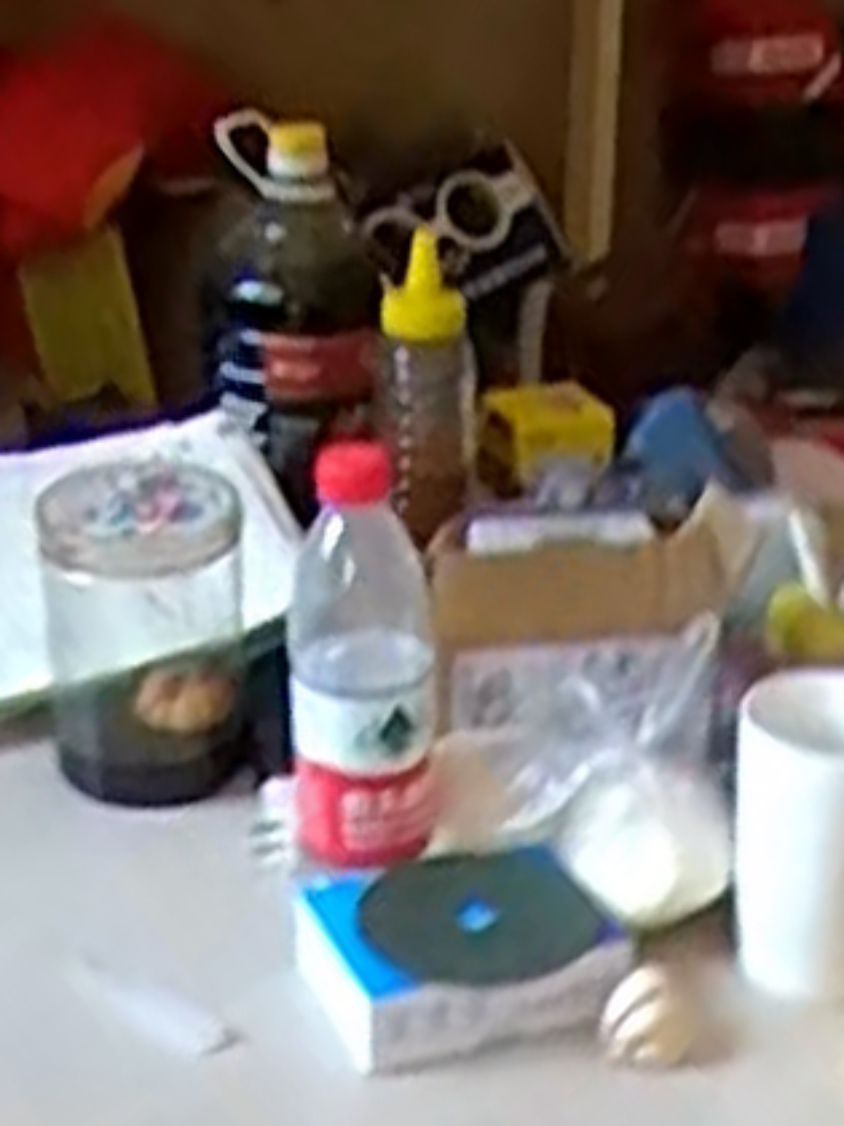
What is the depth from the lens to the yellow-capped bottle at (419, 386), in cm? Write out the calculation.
Opposite edges: (428, 227), (419, 547)
Real size across the line of sight ≈ 19.9 cm
Size in the image = sqrt((428 - 419)^2 + (547 - 227)^2) = 320 px
Focal length ≈ 2090 px
Distance = focal length * real size / size in the image = 2090 * 19.9 / 320 = 130.0 cm
